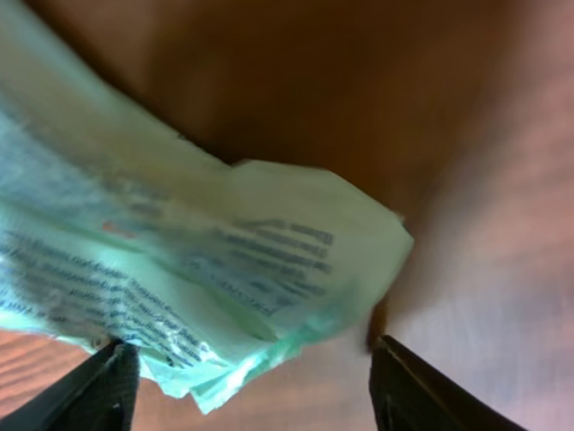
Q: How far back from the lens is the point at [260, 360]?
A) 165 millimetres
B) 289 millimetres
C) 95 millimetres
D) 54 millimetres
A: C
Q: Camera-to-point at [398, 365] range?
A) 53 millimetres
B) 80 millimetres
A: B
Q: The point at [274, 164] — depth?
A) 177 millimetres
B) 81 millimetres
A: B
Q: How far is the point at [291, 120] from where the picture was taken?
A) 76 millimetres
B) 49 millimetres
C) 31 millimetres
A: A
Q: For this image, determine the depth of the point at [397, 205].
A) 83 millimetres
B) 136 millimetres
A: A
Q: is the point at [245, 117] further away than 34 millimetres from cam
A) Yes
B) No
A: A
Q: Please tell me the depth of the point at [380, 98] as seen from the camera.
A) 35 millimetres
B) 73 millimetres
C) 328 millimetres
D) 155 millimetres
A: B
